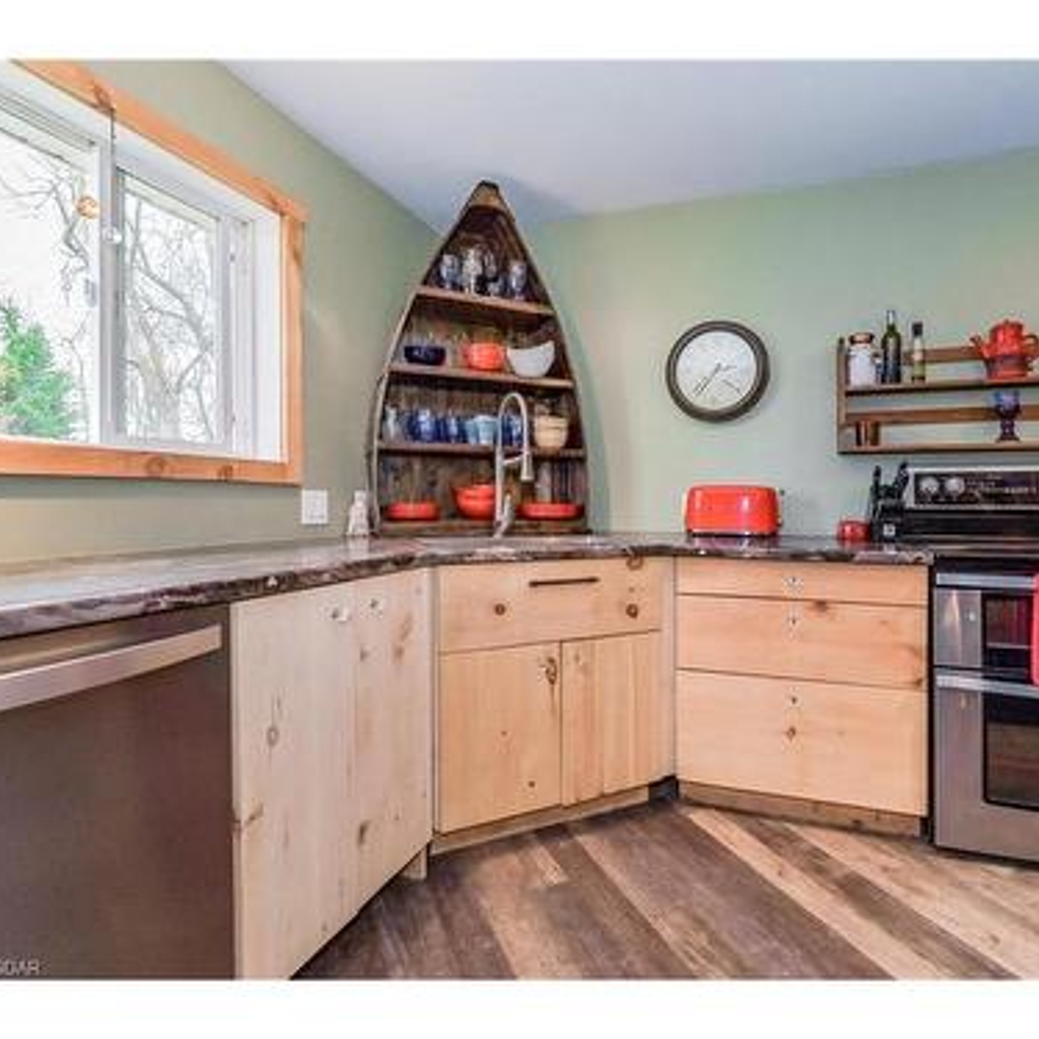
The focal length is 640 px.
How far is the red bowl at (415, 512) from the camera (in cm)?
243.6
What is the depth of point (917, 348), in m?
2.42
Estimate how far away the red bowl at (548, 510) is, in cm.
263.1
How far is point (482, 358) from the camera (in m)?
2.57
